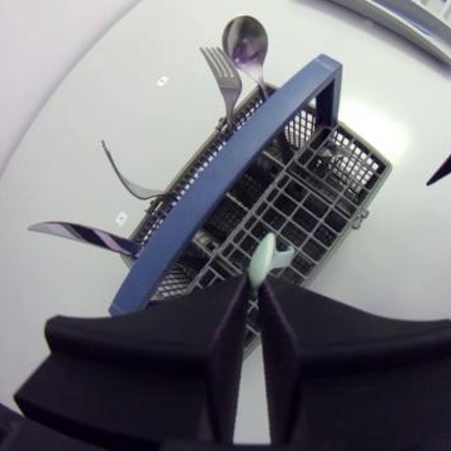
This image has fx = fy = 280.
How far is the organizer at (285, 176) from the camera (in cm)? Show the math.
Actual size ~ 14.8 cm
Edge pixels: (192, 158), (316, 271)
Size in pixels = sqrt((316 - 192)**2 + (271 - 158)**2) = 168 px
Depth = focal length * actual size / size in pixels = 280 * 14.8 / 168 = 24.7 cm
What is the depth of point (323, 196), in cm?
22.7
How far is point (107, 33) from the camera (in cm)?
49.8
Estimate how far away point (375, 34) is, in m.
0.393
